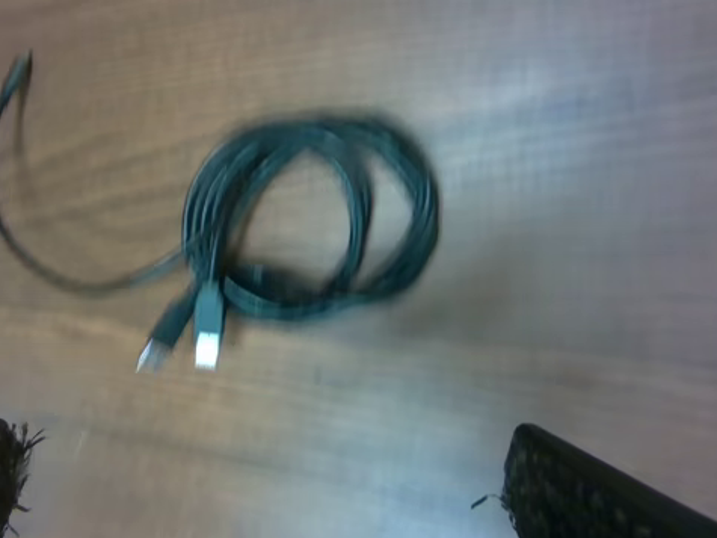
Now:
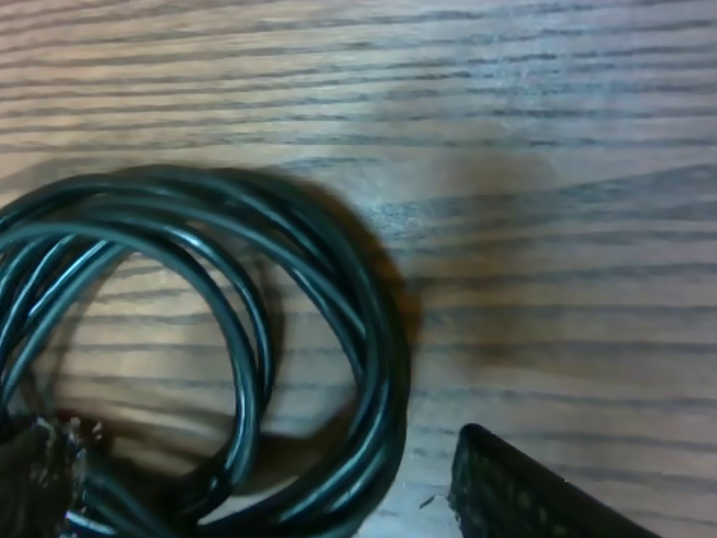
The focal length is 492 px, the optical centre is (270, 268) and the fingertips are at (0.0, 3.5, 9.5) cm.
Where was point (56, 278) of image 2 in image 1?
[252, 173]
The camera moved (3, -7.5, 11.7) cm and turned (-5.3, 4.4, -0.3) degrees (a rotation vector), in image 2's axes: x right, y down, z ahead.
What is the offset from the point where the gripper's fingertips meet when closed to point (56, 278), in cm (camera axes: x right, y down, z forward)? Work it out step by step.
Same point in image 1: (252, 173)
Lens distortion: small
Corrected for the turn = (252, 173) rotated by (5.3, -4.4, 0.3) degrees = (214, 124)
Shift in x = 214 − 56 = 158 px
Pixels from centre = 214 − 270 = -56 px
Depth = (focal length × move right − pixels from centre × move ahead) ÷ shift = (492 × 3 − (-56) × 11.7) ÷ 158 = (1476 − (-655.2)) ÷ 158 = 2131.2 ÷ 158 = 13.5 cm
Right of the camera = (x − centre x) × depth ÷ focal length = (56 − 270) × 13.5 ÷ 492 = -5.9 cm
Down from the camera = (y − centre y) × depth ÷ focal length = (278 − 268) × 13.5 ÷ 492 = 0.3 cm
From the fingertips = (right, down, depth) − fingertips = (-5.9, 0.3, 13.5) − (0.0, 3.5, 9.5) = (-5.9, -3.2, 4.0) cm
Between the fingers? no
